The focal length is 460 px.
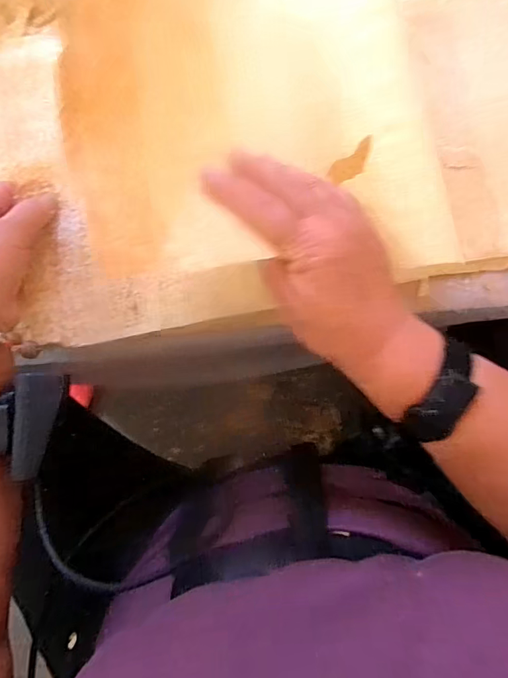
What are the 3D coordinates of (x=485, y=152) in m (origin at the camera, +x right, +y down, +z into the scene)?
(0.210, -0.171, 0.406)

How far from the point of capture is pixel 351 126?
33.5 centimetres

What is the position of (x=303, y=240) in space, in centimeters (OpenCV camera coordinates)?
(3.0, -6.2, 27.6)

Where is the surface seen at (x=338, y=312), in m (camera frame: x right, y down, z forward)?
(0.053, -0.018, 0.286)

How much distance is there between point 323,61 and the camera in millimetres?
335

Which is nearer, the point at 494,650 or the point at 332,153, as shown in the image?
the point at 494,650

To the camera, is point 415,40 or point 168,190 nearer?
point 168,190

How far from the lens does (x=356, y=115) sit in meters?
0.335

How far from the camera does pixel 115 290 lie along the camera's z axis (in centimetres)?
36.5

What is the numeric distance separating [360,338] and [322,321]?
26mm

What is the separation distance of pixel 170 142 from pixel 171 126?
12 millimetres

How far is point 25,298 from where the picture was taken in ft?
1.134

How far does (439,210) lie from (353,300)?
0.118 meters

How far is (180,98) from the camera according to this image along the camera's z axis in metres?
0.285

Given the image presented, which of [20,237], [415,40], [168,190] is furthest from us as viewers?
[415,40]

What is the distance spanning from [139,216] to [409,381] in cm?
18.9

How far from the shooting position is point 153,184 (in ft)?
0.854

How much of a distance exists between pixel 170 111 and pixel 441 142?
0.256m

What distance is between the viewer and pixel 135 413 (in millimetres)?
870

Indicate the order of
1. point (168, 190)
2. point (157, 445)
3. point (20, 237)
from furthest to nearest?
1. point (157, 445)
2. point (20, 237)
3. point (168, 190)

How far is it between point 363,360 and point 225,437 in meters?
0.624

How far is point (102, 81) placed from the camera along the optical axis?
236 mm

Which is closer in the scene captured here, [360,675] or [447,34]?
[360,675]
